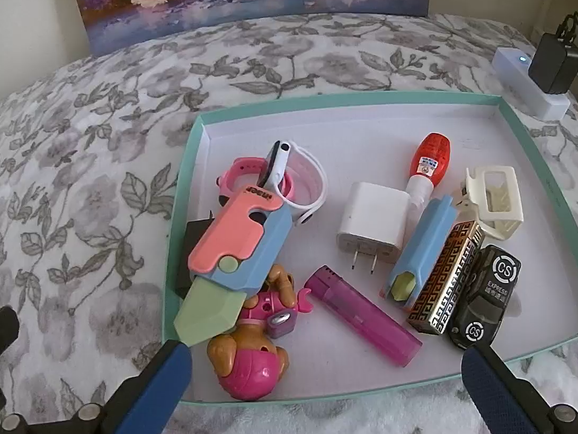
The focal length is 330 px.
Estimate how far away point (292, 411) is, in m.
0.177
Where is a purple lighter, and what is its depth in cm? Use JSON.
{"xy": [328, 286], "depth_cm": 20.0}
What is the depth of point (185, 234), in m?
0.203
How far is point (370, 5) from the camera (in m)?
0.398
